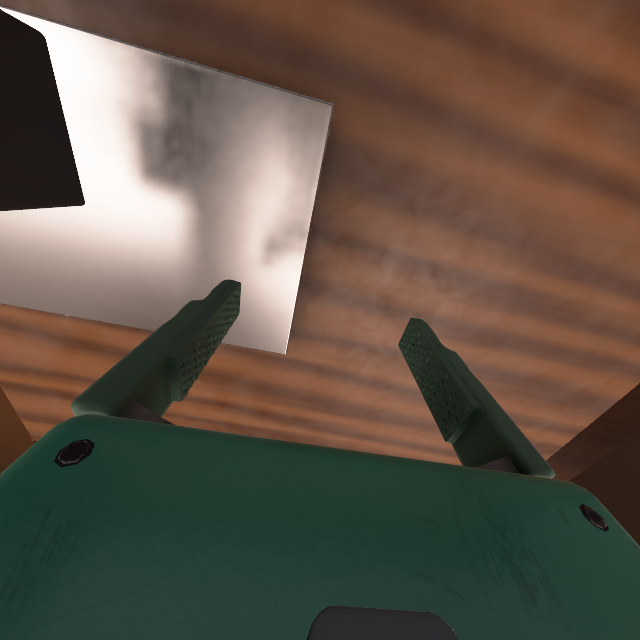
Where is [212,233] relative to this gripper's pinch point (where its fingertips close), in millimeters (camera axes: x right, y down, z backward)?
(-87, -64, -34)

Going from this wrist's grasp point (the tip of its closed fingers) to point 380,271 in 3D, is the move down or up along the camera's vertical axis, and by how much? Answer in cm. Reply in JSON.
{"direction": "up", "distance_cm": 4.4}

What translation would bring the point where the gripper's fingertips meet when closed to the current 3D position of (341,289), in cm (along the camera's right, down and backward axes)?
(1.8, -2.8, -8.6)

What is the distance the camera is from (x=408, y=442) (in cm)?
35.3

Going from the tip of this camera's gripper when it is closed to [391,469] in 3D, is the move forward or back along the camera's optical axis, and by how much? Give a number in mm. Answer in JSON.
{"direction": "back", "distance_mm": 101}

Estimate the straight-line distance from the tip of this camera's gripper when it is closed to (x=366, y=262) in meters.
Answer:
0.098

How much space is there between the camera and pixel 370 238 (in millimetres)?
209

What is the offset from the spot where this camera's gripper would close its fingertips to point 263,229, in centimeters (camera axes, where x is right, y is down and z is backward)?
(-4.7, -6.7, -3.3)

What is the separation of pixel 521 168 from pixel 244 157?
210mm

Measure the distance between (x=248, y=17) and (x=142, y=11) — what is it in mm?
65

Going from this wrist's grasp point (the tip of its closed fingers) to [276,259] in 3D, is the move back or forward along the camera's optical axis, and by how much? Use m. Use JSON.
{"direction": "forward", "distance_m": 0.044}

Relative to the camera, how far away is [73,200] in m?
0.109

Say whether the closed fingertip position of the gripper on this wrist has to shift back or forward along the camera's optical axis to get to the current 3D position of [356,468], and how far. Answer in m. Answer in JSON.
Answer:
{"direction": "back", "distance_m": 0.102}

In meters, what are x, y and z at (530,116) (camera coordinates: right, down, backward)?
(0.151, -0.146, -0.167)

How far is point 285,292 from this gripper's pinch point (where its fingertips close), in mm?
70

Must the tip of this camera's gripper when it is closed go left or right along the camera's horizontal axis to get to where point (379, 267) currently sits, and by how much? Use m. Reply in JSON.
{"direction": "right", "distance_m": 0.053}

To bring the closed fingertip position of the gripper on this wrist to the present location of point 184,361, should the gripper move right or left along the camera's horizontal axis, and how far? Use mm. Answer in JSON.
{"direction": "left", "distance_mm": 51}

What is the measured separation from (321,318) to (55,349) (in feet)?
1.022

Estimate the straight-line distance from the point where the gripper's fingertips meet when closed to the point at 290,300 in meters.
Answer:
0.070

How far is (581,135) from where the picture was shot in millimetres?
172
